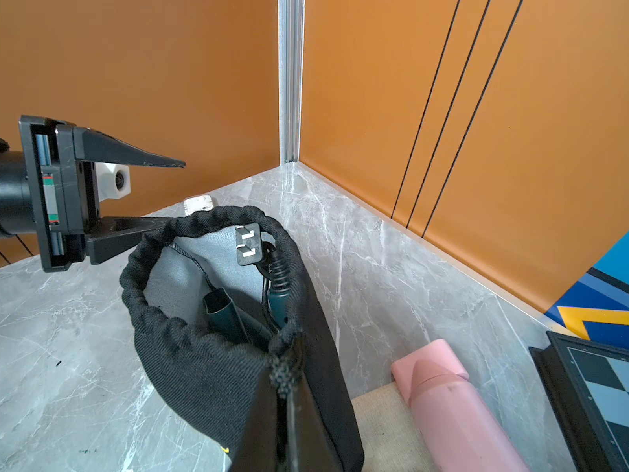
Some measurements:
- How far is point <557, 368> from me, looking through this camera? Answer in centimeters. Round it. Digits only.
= 34
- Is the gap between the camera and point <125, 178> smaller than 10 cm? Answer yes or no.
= No
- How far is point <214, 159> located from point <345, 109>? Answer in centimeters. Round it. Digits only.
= 32
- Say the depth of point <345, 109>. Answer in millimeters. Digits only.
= 579
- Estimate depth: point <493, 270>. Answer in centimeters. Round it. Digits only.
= 49
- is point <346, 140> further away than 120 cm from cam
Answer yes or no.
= No
